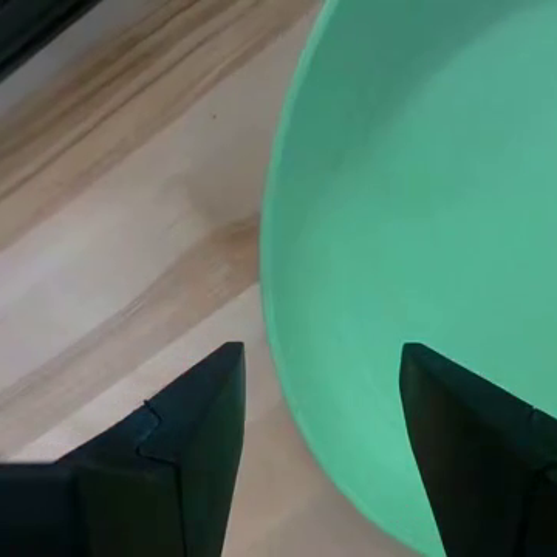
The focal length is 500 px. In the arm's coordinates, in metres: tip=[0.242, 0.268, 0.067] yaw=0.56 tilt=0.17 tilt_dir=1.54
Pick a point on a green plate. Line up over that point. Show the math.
Green plate: pixel (520, 203)
Where the gripper would land: (307, 319)
Gap right in the picture ≈ 0.072 m
Gap up in the picture ≈ 0.033 m
Picture right, in the arm's axes = (cos(yaw), sin(yaw)) = (cos(0.56), sin(0.56)) = (0.847, 0.531)
Picture up, in the arm's axes = (-sin(yaw), cos(yaw)) = (-0.531, 0.847)
Move = gap right × picture right + gap up × picture up = 0.072 × (0.847, 0.531) + 0.033 × (-0.531, 0.847) = (0.043, 0.066) m
Target = tip + move = (0.242, 0.268) + (0.043, 0.066) = (0.285, 0.334) m
Length of the move = √(0.043² + 0.066²) = 0.079 m
Lined up before the move (within 0.02 m)? 0.079 ≥ 0.02, so no
